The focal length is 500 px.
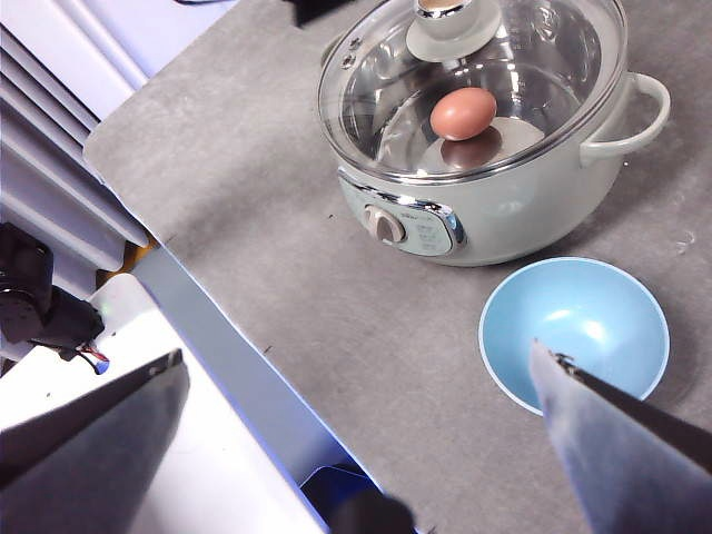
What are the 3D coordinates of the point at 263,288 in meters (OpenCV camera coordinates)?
(-0.107, 0.024, 0.524)

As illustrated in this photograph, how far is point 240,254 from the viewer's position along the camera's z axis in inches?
21.98

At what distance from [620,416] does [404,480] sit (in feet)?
1.04

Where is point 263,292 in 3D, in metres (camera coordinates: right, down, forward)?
(-0.106, 0.028, 0.521)

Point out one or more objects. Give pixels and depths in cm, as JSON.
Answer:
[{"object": "egg", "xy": [465, 112], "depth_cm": 42.0}]

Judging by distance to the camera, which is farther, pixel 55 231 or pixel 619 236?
pixel 55 231

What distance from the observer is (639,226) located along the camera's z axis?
1.383 feet

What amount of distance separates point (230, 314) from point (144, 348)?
0.350ft

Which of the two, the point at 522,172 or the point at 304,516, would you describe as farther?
the point at 304,516

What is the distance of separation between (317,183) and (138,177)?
285 millimetres

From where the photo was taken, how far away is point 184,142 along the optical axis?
0.70m

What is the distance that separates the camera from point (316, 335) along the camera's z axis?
0.47 m

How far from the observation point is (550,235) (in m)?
0.39

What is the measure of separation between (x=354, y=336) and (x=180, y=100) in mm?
510

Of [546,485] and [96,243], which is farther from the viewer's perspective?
[96,243]

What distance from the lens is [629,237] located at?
0.42 meters

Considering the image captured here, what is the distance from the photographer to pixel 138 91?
0.82m

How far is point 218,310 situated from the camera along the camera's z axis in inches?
21.01
